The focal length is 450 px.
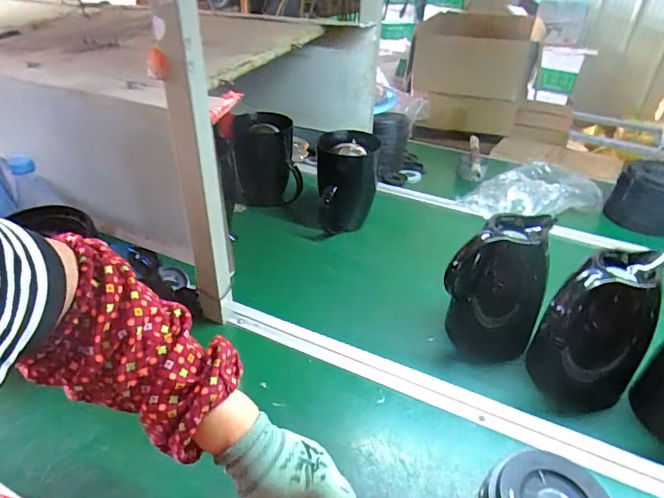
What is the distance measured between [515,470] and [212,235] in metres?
0.467

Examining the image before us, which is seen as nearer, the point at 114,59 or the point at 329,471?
the point at 329,471

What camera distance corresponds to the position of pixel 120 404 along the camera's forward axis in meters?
0.396

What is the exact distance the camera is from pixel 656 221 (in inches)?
40.52

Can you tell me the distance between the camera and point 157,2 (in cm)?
46.9

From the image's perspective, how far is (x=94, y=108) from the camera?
0.650 meters

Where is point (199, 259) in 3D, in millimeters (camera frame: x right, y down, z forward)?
(-195, 15, 664)

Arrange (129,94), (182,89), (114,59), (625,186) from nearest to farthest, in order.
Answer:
(182,89), (129,94), (114,59), (625,186)

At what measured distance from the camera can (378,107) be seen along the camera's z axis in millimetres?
1247

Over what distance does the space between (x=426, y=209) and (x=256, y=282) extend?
0.477 metres

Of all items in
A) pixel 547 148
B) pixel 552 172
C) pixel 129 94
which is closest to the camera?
pixel 129 94

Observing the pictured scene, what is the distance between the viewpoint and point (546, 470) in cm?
46.8

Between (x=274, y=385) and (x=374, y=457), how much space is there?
0.170 metres

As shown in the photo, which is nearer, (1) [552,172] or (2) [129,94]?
(2) [129,94]

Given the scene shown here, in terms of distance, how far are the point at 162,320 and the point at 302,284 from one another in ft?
1.517

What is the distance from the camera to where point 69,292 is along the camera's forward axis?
0.356 metres

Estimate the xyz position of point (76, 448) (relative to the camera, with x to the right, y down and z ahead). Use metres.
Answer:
(-0.302, 0.235, 0.530)

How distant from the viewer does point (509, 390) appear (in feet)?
2.155

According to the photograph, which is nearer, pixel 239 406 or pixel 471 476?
pixel 239 406

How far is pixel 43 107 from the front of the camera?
0.693 metres

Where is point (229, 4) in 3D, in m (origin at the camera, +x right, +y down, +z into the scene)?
(-0.354, -0.842, 1.545)

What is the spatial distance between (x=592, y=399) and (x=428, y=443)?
25.5 cm

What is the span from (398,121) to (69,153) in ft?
2.442
